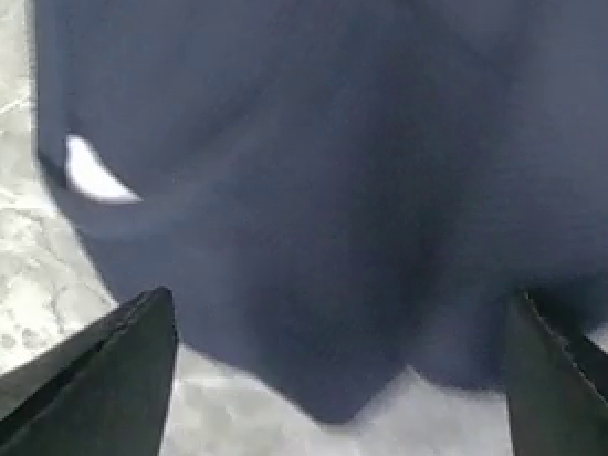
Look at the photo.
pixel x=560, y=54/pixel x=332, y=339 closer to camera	Pixel x=560, y=54.
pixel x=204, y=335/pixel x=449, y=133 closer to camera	Pixel x=449, y=133.
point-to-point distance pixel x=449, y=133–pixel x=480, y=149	0.007 meters.
